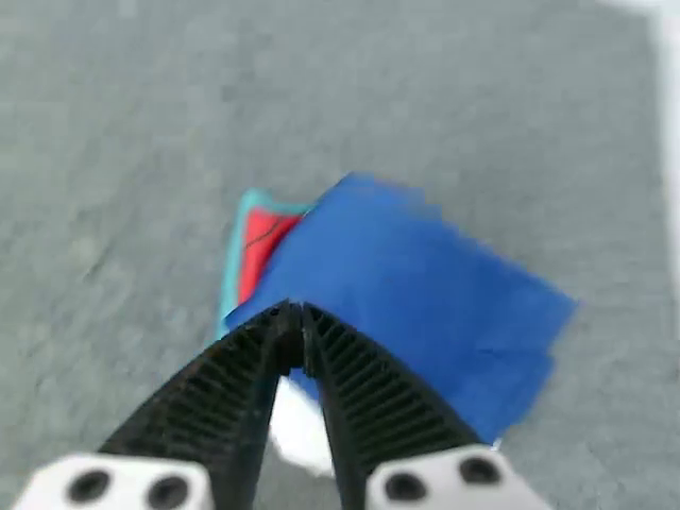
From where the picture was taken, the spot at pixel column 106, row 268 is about 30.3 centimetres away.
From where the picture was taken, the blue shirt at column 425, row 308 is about 30.4 centimetres away.
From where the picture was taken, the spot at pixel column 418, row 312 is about 30.1 centimetres away.
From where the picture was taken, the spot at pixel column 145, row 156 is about 31.7 centimetres away.
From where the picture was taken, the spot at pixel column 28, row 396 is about 28.4 centimetres away.
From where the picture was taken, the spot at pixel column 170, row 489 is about 7.4 centimetres away.
